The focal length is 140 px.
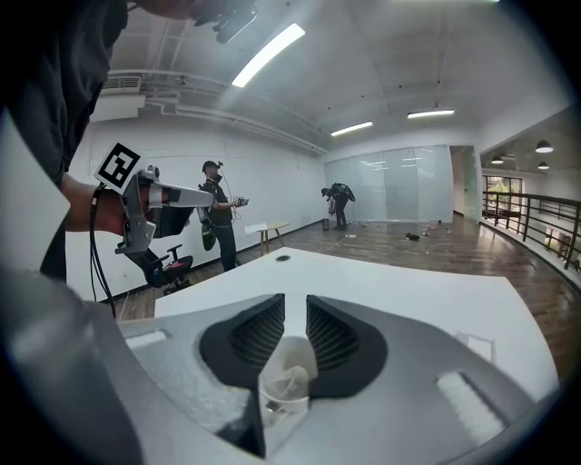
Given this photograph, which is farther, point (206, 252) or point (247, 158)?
point (247, 158)

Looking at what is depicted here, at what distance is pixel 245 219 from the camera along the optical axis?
2.864m

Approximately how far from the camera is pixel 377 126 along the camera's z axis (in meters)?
3.342

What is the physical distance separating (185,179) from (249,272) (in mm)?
2476

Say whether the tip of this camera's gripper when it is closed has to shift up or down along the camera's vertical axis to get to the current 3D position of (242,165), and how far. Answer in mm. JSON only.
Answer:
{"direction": "up", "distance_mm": 1462}

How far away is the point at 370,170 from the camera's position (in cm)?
389.4

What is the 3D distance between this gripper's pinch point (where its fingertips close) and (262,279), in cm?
33.7

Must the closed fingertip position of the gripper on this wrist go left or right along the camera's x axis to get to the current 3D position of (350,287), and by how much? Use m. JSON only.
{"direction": "right", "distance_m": 0.145}

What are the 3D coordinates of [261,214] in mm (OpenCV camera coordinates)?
(-801, -378, 3179)

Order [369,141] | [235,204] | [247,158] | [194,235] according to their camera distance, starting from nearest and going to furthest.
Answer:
[235,204], [194,235], [247,158], [369,141]

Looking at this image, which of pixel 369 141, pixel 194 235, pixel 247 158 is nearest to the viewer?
pixel 194 235

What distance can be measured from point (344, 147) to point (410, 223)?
3258 mm

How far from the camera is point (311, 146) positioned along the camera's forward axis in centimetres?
382.7

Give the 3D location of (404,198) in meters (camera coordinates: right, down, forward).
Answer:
(3.268, -0.978, 3.484)

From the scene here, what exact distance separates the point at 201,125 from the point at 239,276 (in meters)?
3.075

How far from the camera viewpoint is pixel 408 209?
348.8 centimetres

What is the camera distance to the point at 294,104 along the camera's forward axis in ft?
9.385

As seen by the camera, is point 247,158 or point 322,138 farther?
point 322,138

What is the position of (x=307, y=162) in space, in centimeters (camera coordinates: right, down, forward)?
(38.1, -231.6, 435.7)

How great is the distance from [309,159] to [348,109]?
199.6 centimetres

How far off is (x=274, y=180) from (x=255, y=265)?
3.253 m

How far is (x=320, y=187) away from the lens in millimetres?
4959

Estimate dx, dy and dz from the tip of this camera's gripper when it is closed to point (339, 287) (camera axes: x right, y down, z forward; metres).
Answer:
(0.118, 0.091, 0.220)

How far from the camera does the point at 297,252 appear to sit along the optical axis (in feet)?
1.928

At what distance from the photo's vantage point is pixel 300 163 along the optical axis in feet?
13.503

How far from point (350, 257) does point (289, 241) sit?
162.4cm
